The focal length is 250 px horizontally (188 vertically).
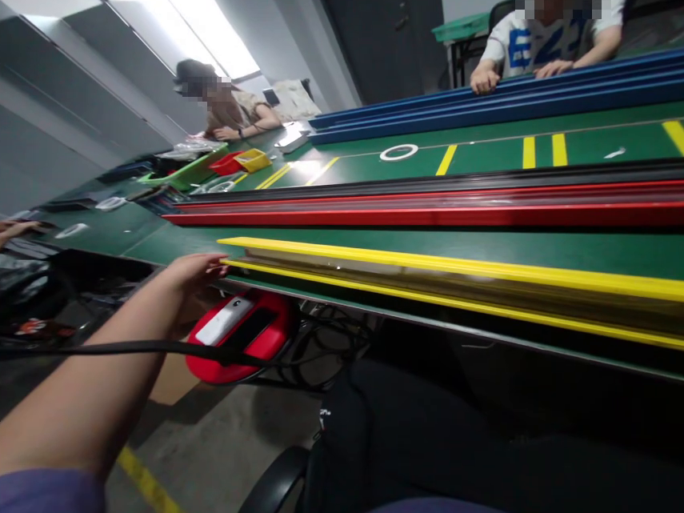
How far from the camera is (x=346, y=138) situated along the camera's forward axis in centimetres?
89.7

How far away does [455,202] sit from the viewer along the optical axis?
40.0 cm

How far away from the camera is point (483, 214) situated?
0.343m

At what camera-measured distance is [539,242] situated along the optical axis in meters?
0.301

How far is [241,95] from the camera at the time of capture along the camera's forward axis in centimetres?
144.9

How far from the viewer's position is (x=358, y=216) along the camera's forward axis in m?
0.465

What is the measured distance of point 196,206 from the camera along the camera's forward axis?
33.21 inches

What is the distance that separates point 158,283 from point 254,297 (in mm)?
319

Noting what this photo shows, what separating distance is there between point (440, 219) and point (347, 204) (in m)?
0.209

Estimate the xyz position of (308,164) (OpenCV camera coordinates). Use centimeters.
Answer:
(-11.2, -43.6, 88.4)

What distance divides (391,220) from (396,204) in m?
0.053

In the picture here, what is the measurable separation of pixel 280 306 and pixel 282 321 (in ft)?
0.164

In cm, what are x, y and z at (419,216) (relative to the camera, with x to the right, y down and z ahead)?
(13.2, -9.1, 39.9)

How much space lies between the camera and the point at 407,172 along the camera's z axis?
0.665 metres

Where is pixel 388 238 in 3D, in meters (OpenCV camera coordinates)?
(0.084, -0.043, 0.425)

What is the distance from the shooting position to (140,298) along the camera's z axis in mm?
390
